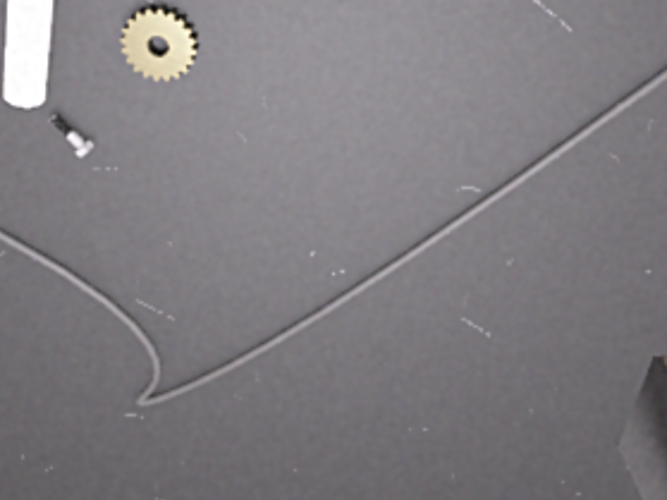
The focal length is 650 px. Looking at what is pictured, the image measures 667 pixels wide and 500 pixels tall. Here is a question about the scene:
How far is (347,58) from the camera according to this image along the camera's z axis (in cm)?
30.8

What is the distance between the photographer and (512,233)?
37.5 cm

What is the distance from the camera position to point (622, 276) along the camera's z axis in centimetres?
39.6

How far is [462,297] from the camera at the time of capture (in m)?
0.404

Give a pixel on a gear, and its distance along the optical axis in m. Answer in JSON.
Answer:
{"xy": [170, 32], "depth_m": 0.287}

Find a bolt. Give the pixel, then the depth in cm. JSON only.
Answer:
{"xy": [72, 135], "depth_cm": 32.3}

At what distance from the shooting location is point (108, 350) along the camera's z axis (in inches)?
16.75

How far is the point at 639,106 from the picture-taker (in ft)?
1.075

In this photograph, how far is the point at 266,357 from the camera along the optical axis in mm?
432
